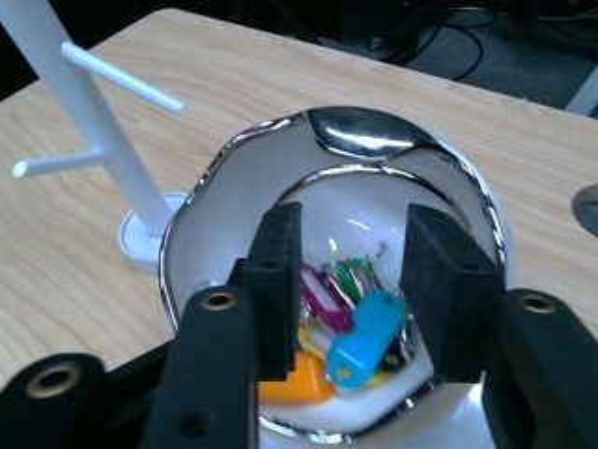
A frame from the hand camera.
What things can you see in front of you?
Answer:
A bowl, coloured tags, a white pegged stand, a wooden table and cables.
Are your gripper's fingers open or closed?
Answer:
Your gripper's fingers are open, with a gap between them.
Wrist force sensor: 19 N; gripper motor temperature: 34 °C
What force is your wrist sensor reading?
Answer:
19 N
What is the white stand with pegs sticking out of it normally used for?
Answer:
It is normally used for hanging things such as mugs or small items on its pegs.
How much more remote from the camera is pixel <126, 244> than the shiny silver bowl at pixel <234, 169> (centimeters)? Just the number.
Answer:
9.2
